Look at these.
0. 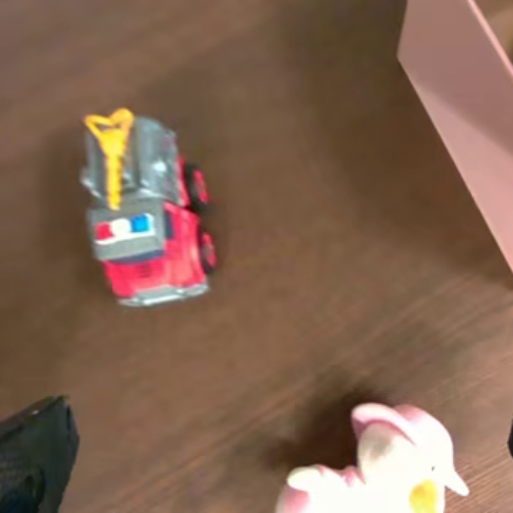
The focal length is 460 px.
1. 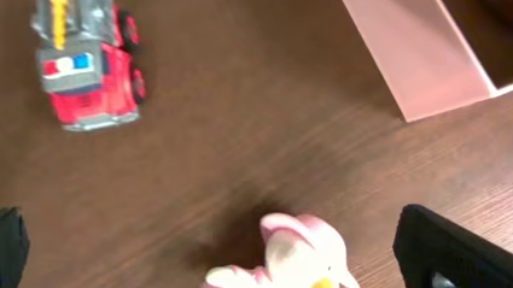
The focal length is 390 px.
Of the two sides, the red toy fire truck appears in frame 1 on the left.
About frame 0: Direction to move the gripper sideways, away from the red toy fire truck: right.
